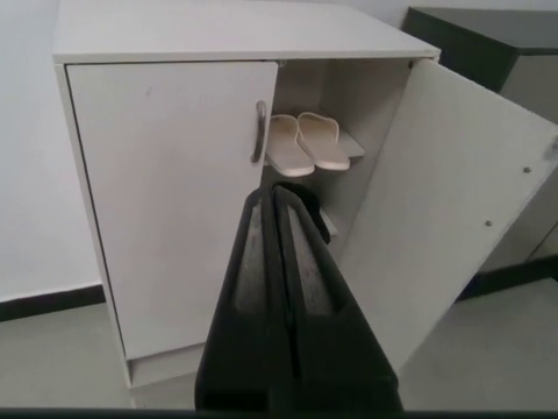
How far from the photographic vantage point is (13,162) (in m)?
0.76

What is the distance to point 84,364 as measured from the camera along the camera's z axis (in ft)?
3.19

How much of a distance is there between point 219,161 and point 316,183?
0.49 metres

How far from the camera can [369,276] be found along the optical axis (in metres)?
0.85

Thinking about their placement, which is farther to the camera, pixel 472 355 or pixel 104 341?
pixel 472 355

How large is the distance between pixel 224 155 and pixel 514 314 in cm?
131.0

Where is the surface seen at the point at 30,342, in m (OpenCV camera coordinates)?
(-0.685, 0.368, 0.981)

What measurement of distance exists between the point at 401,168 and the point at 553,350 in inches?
42.35

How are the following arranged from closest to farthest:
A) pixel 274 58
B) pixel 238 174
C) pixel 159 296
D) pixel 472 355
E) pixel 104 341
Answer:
pixel 274 58, pixel 238 174, pixel 159 296, pixel 104 341, pixel 472 355

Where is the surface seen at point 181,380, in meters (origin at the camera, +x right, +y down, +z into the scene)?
(-0.264, 0.460, 1.001)

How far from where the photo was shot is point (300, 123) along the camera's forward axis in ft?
2.59

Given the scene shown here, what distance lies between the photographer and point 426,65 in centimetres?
63.7

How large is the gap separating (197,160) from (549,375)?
134.0 centimetres

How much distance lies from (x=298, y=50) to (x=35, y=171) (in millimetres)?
637

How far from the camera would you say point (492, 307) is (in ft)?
4.63

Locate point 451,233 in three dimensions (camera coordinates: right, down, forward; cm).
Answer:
(26.9, 3.8, 62.8)

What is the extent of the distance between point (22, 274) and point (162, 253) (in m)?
0.56

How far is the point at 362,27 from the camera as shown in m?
0.68

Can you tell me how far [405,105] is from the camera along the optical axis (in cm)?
69.0

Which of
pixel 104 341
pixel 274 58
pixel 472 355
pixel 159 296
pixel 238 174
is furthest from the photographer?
pixel 472 355

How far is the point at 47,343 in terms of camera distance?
0.99 m

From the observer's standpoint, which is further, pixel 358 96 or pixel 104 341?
pixel 104 341

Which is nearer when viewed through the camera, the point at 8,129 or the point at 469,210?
the point at 469,210
